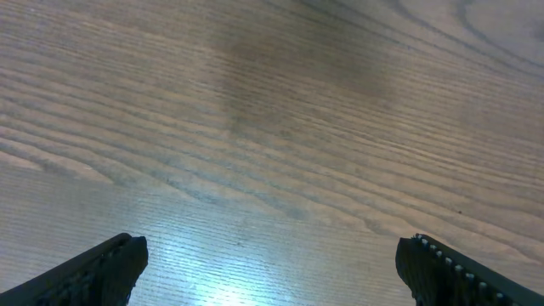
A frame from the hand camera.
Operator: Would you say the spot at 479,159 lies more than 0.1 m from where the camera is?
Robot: yes
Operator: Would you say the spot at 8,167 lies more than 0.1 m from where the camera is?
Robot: yes
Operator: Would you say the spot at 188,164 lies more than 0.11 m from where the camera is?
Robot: yes
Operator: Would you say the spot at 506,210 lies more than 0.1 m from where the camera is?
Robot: yes
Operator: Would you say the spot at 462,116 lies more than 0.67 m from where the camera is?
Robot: no
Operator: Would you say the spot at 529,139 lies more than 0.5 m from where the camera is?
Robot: no
